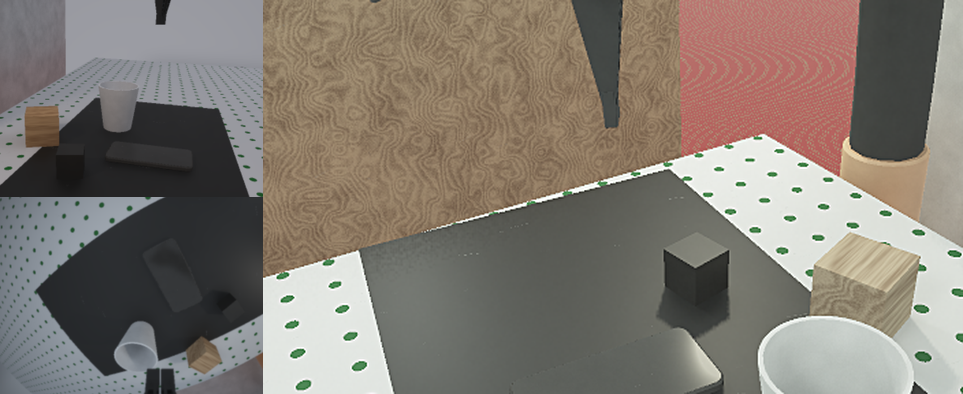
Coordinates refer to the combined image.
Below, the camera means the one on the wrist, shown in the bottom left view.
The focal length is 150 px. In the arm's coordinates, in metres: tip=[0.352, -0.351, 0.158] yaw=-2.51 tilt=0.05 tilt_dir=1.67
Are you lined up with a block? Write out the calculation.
Block: at (203, 356)
Where the gripper would land: (162, 284)
Offset right in the picture: about 0.090 m
Offset up in the picture: about -0.149 m
Picture right, in the arm's axes = (cos(yaw), sin(yaw)) = (cos(-2.51), sin(-2.51)) = (-0.807, -0.590)
Picture up, in the arm's axes = (-sin(yaw), cos(yaw)) = (0.590, -0.807)
Move = offset right * picture right + offset up * picture up = 0.090 * (-0.807, -0.590) + (-0.149) * (0.590, -0.807) = (-0.161, 0.067) m
Target = tip + move = (0.352, -0.351) + (-0.161, 0.067) = (0.191, -0.284) m
Distance to move = sqrt((-0.161)^2 + 0.067^2) = 0.174 m
Lined up (within 0.02 m)? 0.174 >= 0.02, so no
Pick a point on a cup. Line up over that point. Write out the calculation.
Cup: at (137, 353)
Where the gripper would land: (162, 284)
Offset right in the picture: about -0.057 m
Offset up in the picture: about -0.152 m
Picture right, in the arm's axes = (cos(yaw), sin(yaw)) = (cos(-2.51), sin(-2.51)) = (-0.807, -0.590)
Picture up, in the arm's axes = (-sin(yaw), cos(yaw)) = (0.590, -0.807)
Move = offset right * picture right + offset up * picture up = -0.057 * (-0.807, -0.590) + (-0.152) * (0.590, -0.807) = (-0.044, 0.156) m
Target = tip + move = (0.352, -0.351) + (-0.044, 0.156) = (0.308, -0.195) m
Distance to move = sqrt((-0.044)^2 + 0.156^2) = 0.162 m
Lined up already (within 0.02 m)? 0.162 >= 0.02, so no
